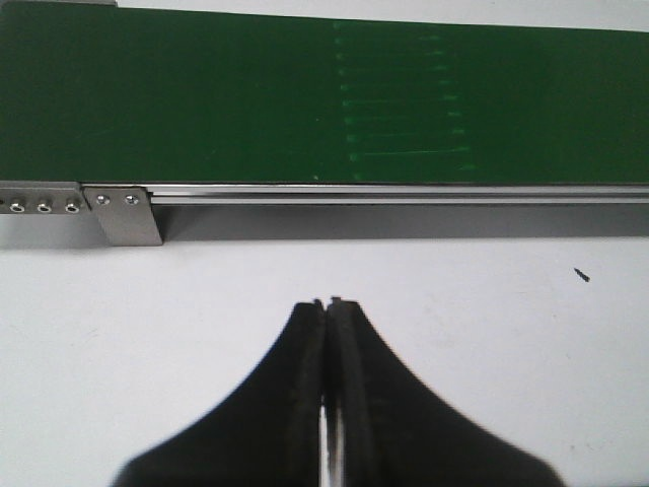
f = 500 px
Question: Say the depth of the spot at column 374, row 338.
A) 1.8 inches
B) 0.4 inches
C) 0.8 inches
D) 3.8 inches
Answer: D

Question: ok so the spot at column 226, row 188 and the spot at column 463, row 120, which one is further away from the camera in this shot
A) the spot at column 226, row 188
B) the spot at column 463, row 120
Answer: B

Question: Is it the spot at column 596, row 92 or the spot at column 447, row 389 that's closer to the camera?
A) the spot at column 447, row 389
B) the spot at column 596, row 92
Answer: A

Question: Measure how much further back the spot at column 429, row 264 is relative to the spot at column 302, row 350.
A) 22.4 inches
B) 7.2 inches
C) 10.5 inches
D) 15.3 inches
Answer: C

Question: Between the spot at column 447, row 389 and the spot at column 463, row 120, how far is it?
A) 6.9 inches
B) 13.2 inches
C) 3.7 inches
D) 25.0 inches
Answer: A

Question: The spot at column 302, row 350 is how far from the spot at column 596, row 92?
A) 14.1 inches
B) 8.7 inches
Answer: A

